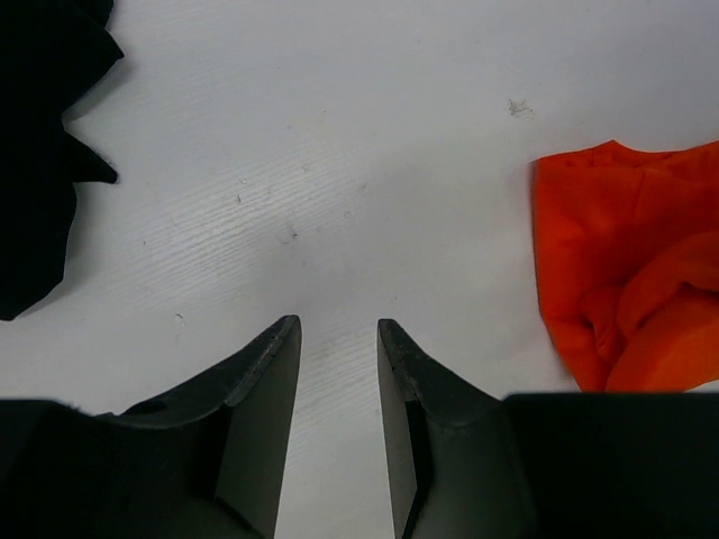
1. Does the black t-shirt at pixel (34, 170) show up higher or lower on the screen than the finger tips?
Higher
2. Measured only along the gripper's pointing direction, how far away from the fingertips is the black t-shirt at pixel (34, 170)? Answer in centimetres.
About 11.4cm
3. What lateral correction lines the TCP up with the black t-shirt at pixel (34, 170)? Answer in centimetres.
Left: 17.1cm
